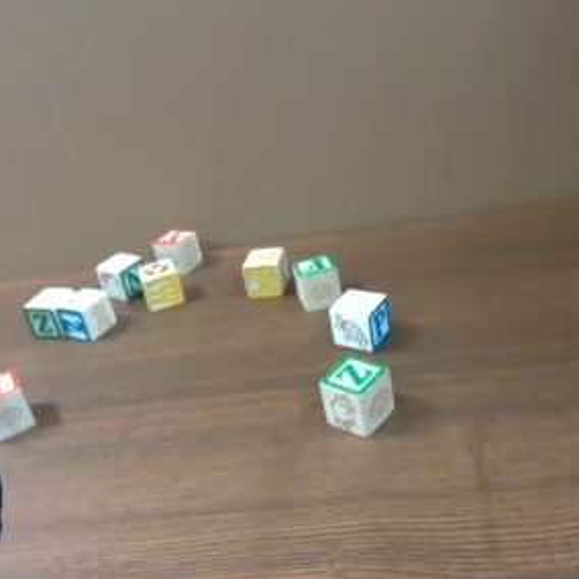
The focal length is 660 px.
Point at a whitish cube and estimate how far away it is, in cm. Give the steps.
Position in the image: (359, 308)
Edges: (331, 321), (390, 321)
Apparent span = 390 - 331 = 59 px
Physical span ≈ 4.0 cm
Depth = focal length * physical span / apparent span = 660 * 4.0 / 59 = 44.7 cm
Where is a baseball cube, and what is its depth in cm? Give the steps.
Position in the image: (355, 384)
Edges: (357, 357), (357, 435)
Apparent span = 435 - 357 = 78 px
Physical span ≈ 4.4 cm
Depth = focal length * physical span / apparent span = 660 * 4.4 / 78 = 37.2 cm
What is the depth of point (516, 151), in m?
0.603
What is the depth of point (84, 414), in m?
0.437
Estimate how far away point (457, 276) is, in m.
0.522
